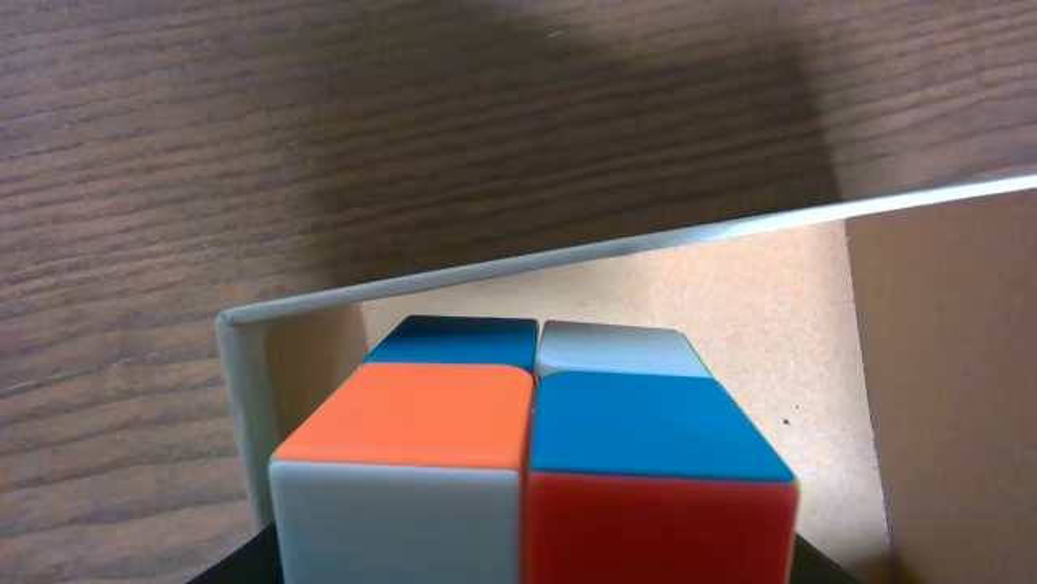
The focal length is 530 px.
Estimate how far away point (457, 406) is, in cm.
6.4
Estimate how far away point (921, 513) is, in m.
0.17
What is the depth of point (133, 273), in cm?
16.6
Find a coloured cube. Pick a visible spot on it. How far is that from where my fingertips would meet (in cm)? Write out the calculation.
Where the fingertips would meet: at (516, 479), depth ≈ 9.5 cm
Coloured cube: at (665, 492), depth ≈ 5.3 cm
Ahead = object depth - fingertip depth = 5.3 - 9.5 = -4.2 cm
Right of the fingertips ≈ 1.5 cm
Down from the fingertips ≈ -1.4 cm
Straight-line distance = √(ahead² + right² + down²) = √((-4.2)² + 1.5² + (-1.4)²) = 4.7 cm
